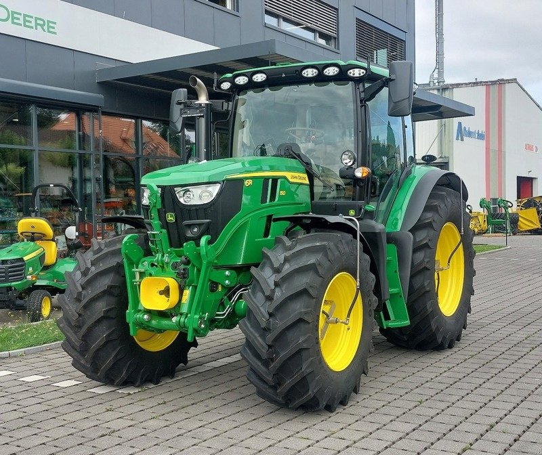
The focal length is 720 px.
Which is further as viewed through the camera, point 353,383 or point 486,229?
point 486,229

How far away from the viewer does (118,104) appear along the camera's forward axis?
14625 millimetres

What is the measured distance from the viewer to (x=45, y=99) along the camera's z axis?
12797 millimetres

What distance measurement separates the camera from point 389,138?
22.6 ft

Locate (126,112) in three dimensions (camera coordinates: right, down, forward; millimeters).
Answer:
(-2989, -2387, 14844)

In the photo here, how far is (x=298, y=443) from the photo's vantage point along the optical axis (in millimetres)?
4496

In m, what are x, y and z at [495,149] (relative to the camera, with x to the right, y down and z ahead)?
(11.91, -4.11, 38.09)

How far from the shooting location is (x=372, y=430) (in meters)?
4.71

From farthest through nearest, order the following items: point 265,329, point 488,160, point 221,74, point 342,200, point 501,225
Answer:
1. point 488,160
2. point 501,225
3. point 221,74
4. point 342,200
5. point 265,329

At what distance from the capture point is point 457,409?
5172 millimetres

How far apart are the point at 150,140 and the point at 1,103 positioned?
390cm

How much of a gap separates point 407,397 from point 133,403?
6.87 ft

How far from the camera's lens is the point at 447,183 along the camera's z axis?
792 cm

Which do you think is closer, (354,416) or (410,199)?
(354,416)

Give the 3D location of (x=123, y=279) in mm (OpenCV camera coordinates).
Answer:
(-1171, 412, 5707)

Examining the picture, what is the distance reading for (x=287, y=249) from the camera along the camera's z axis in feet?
17.0

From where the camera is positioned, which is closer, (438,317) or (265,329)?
(265,329)

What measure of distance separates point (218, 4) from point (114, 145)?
451 cm

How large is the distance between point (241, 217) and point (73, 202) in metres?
6.16

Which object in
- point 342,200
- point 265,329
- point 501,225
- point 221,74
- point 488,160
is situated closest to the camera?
point 265,329

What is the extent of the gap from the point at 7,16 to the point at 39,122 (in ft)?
6.29

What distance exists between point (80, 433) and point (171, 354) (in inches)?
58.7

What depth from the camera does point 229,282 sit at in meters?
5.45
